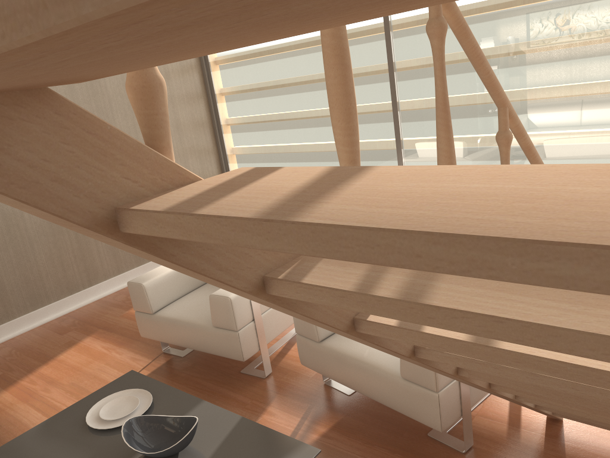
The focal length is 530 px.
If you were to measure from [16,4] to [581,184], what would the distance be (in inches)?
15.4

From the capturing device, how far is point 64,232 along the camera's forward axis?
449 cm

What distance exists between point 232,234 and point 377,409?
2356 millimetres

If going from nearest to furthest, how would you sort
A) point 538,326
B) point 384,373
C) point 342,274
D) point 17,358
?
1. point 538,326
2. point 342,274
3. point 384,373
4. point 17,358

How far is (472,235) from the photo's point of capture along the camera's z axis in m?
0.34

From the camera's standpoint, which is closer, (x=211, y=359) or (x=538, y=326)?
(x=538, y=326)

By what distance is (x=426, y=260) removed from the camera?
36cm

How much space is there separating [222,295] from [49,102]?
92.1 inches

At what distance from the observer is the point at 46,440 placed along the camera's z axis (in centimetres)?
228

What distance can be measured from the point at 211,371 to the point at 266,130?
8.92 feet

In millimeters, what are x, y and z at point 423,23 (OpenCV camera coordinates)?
(866, -1504, 3871)

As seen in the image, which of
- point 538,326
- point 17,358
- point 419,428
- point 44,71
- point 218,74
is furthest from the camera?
point 218,74

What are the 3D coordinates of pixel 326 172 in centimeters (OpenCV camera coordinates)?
(2, -7, 62)

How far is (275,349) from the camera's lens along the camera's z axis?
11.0 feet

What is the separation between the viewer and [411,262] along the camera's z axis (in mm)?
373

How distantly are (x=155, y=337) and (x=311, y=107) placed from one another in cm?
252

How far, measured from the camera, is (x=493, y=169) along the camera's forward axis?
1.66 ft

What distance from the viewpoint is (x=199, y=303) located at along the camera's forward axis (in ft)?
10.6

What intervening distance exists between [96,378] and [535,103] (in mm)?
3397

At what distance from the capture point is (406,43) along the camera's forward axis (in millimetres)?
3996

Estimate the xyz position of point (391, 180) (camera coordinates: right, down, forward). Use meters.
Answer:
(0.09, -0.05, 0.52)

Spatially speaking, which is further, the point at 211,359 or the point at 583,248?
the point at 211,359

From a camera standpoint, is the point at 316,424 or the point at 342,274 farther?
the point at 316,424
